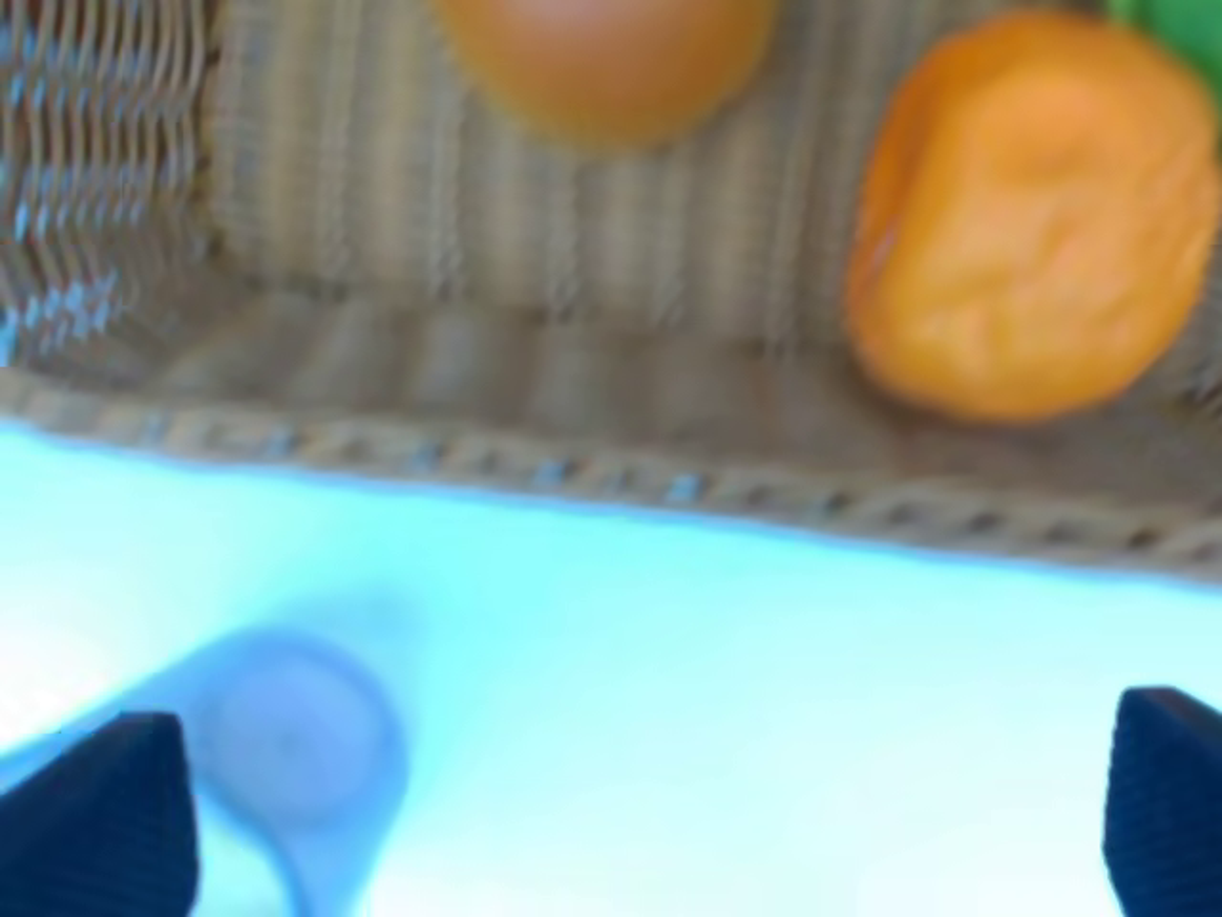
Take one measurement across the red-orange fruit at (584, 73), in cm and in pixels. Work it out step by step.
Actual size: about 5.2 cm
Endpoints: (470, 73), (751, 73)
Size in the image = 751 - 470 = 281 px
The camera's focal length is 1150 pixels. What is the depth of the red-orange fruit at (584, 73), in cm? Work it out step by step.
Depth = focal length * actual size / size in the image = 1150 * 5.2 / 281 = 21.3 cm
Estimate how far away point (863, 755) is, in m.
0.278
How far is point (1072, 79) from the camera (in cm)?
18.7
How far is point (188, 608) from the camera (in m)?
0.276
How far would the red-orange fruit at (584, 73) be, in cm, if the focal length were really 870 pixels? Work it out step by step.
Depth = focal length * actual size / size in the image = 870 * 5.2 / 281 = 16.1 cm
